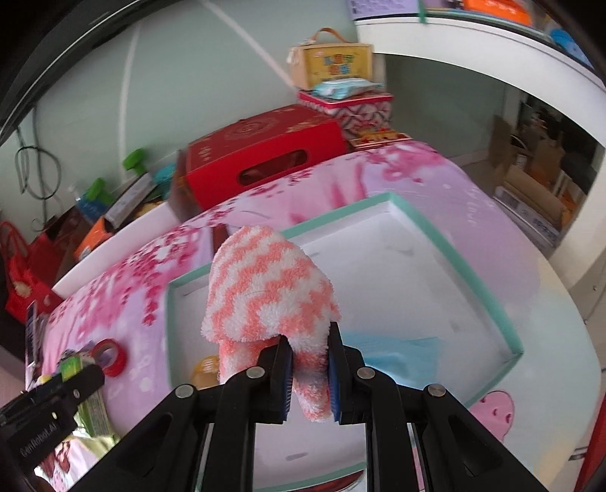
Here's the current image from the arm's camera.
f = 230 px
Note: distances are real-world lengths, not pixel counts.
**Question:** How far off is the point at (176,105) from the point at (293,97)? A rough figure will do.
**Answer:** around 34 cm

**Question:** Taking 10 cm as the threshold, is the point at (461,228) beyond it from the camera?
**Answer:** yes

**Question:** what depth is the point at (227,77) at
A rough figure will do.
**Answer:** around 44 cm

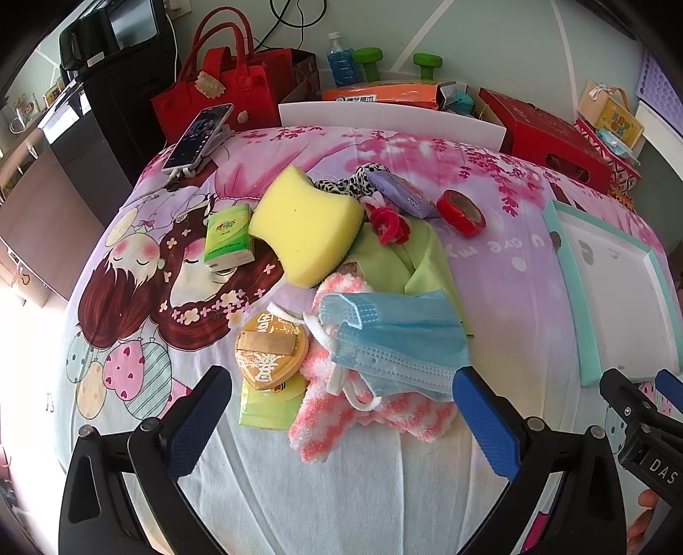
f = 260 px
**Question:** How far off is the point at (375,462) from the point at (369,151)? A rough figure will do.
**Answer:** around 36 cm

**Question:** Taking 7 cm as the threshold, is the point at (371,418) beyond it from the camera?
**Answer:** yes

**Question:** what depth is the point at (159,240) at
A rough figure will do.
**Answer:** around 25 cm

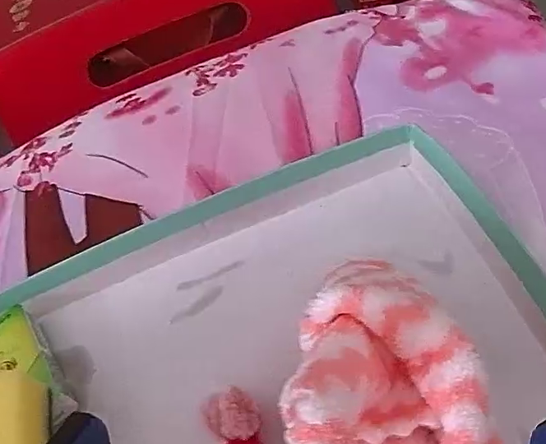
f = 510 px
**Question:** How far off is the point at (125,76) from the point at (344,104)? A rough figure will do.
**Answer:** around 22 cm

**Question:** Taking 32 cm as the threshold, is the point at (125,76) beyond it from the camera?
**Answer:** yes

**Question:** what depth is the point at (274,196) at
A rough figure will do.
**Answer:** around 27 cm

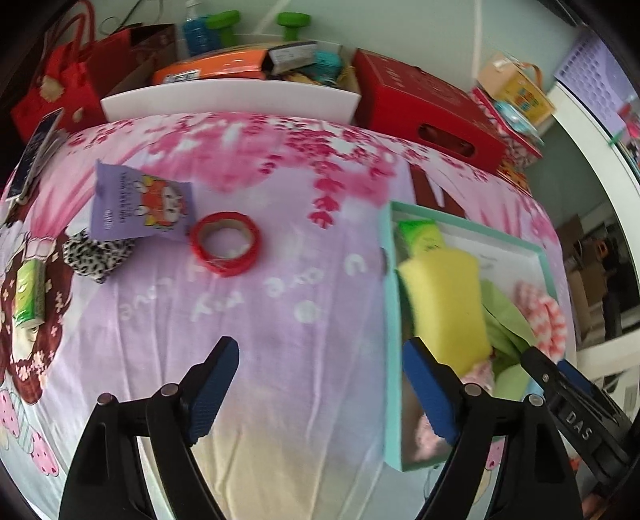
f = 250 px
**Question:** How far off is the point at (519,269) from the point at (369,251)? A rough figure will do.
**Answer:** around 25 cm

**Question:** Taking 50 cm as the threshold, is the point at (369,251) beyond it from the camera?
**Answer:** no

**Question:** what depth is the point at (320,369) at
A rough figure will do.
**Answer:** around 17 cm

